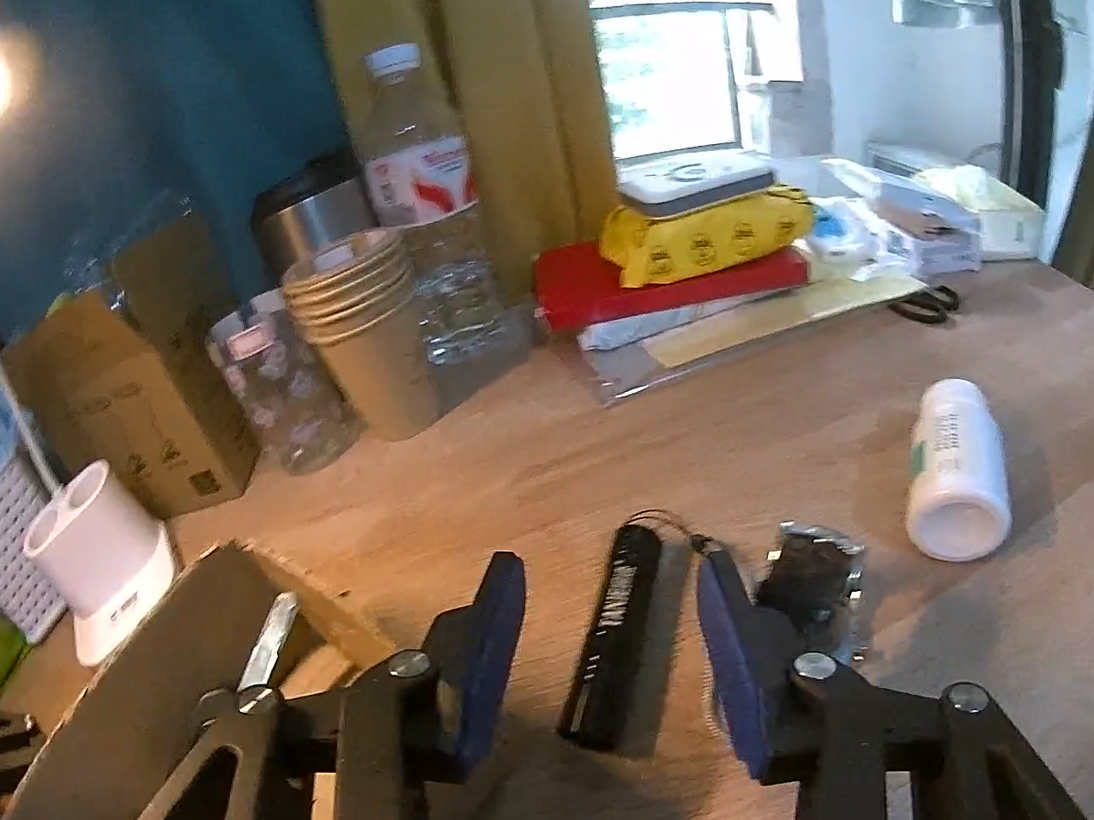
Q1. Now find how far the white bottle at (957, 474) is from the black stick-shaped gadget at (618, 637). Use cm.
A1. 13 cm

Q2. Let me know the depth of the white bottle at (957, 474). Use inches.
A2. 6 in

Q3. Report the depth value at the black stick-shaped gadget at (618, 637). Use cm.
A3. 17 cm

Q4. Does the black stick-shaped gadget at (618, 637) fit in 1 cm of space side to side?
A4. nope

